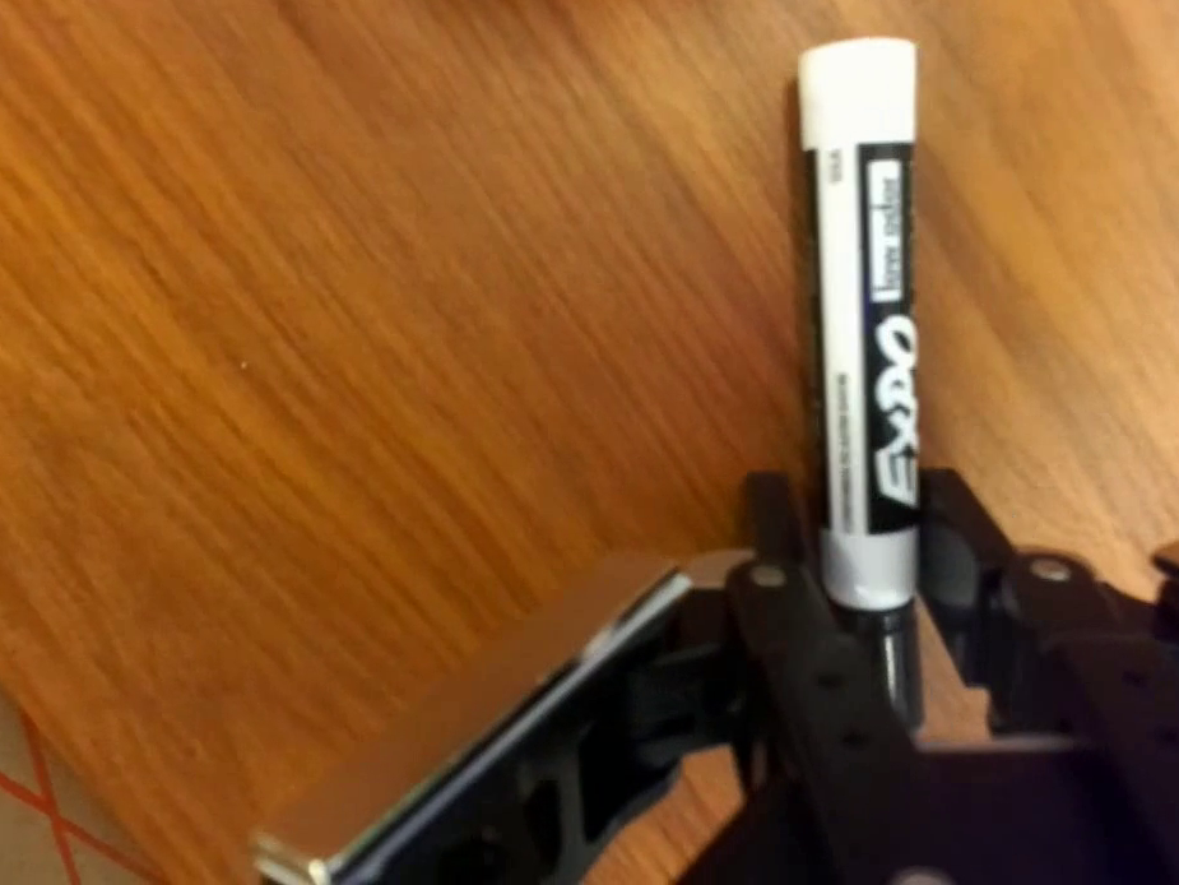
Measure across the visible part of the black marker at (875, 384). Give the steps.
True span: about 1.6 cm
Edge pixels: (818, 385), (915, 384)
Span in the image = sqrt((915 - 818)^2 + (385 - 384)^2) = 97 px
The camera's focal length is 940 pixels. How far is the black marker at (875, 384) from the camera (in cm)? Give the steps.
Depth = focal length * true span / span in the image = 940 * 1.6 / 97 = 15.5 cm
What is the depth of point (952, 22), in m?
0.161
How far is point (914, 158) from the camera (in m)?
0.165
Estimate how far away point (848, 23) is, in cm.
16.0
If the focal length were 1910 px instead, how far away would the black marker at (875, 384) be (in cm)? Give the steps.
Depth = focal length * true span / span in the image = 1910 * 1.6 / 97 = 31.5 cm
